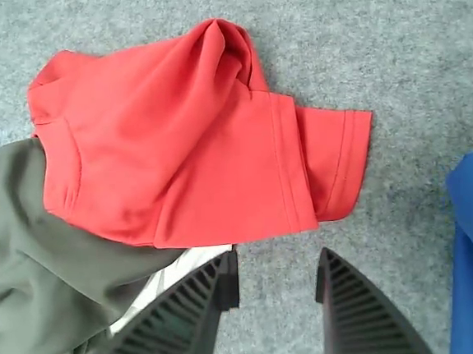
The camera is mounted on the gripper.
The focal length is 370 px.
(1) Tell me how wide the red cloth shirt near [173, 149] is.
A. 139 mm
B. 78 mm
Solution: A
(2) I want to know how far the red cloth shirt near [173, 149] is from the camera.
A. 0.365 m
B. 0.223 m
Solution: B
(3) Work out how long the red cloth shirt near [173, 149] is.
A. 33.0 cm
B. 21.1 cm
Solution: B
